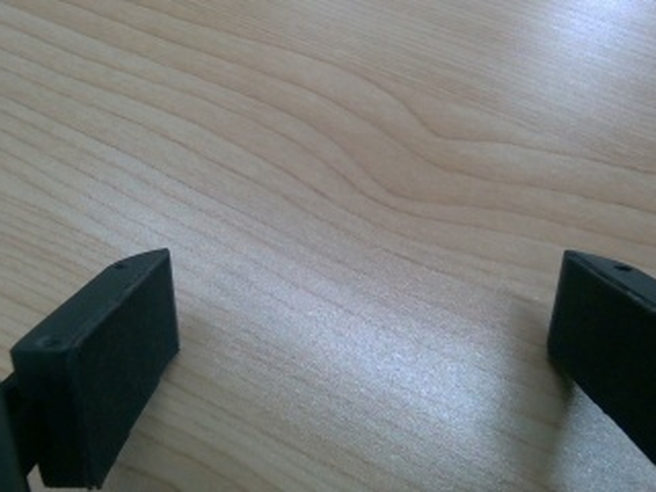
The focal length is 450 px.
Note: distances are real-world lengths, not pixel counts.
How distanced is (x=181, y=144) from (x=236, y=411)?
7.6 cm

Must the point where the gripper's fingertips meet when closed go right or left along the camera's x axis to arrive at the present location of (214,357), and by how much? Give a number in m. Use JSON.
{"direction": "left", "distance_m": 0.033}

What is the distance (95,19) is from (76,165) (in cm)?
6.4

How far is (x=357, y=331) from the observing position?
0.335ft

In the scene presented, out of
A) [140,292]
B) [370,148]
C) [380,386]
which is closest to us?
[140,292]

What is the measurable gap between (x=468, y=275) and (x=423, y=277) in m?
0.011

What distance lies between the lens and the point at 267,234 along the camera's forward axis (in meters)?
0.114

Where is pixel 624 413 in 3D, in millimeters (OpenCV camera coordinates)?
(47, 27, 71)

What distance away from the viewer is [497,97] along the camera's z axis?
5.39 inches

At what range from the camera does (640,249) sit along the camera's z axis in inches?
4.43

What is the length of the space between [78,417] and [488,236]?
0.315 feet

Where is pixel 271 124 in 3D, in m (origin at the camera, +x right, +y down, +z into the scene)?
(-0.017, -0.036, 0.131)

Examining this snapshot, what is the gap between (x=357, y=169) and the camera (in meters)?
0.123

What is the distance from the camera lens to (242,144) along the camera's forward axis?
0.127 m

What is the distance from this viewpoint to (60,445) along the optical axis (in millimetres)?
61

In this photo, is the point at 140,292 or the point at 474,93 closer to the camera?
the point at 140,292

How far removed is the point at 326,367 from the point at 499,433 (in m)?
0.038

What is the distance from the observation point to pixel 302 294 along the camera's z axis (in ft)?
0.349

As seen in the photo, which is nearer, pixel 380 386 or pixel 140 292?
pixel 140 292

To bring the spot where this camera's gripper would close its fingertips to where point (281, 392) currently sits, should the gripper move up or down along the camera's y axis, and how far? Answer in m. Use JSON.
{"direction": "down", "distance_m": 0.023}

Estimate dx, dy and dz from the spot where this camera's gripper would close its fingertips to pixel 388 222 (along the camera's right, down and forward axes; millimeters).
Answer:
(8, -15, 3)

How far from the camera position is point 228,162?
0.124m

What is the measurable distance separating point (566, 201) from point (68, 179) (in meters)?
0.136

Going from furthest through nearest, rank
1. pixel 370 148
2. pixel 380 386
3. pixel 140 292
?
pixel 370 148, pixel 380 386, pixel 140 292

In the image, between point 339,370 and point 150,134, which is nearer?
point 339,370

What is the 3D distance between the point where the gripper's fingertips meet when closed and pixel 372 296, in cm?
0.8

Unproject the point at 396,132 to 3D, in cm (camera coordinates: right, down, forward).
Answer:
(2.0, -3.3, 13.0)
